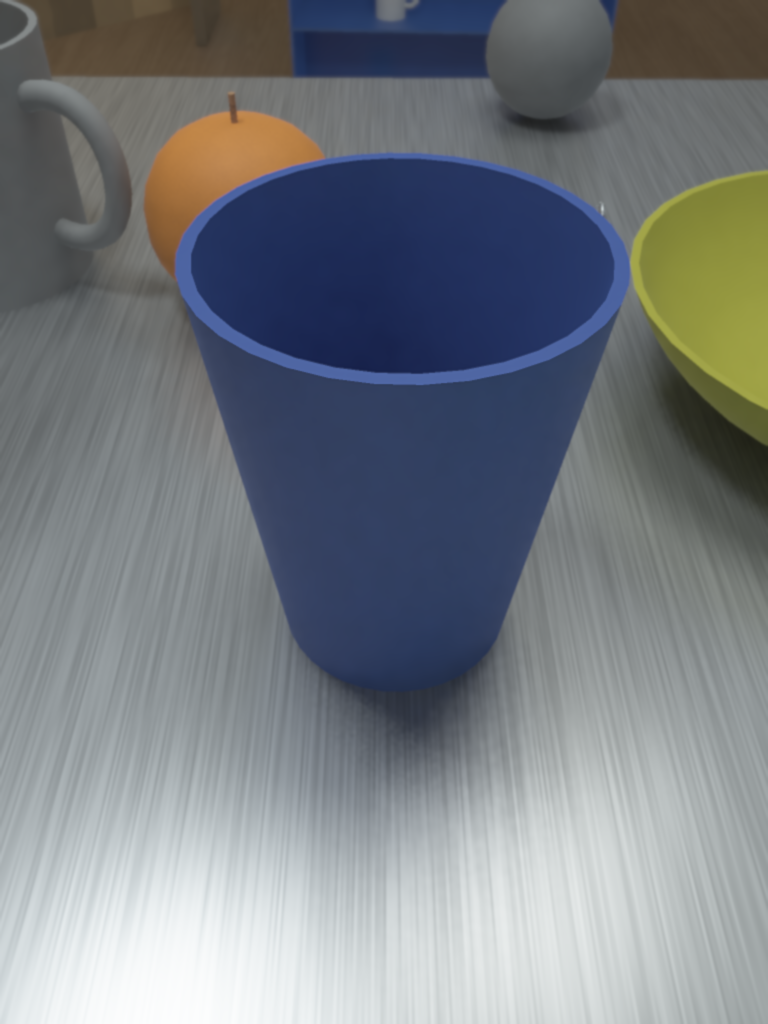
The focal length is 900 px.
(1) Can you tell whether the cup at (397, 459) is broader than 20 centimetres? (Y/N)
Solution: N
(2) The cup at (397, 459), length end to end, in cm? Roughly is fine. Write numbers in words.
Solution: Eleven centimetres
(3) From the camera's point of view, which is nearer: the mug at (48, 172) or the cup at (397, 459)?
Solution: The cup
